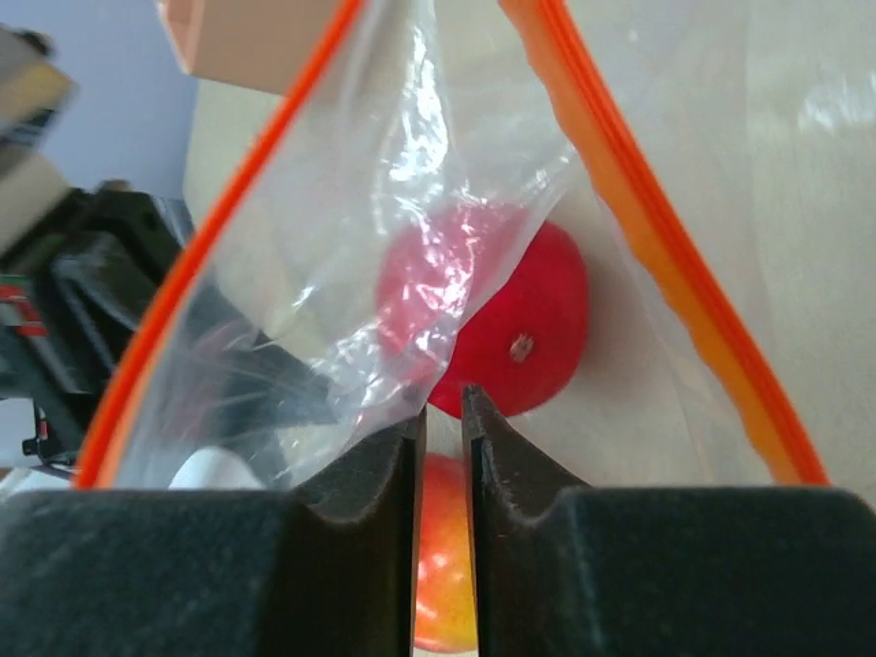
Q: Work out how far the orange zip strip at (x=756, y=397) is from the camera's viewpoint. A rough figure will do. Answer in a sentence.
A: As far as I can tell, the orange zip strip at (x=756, y=397) is 15 centimetres from the camera.
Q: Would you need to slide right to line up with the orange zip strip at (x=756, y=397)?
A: yep
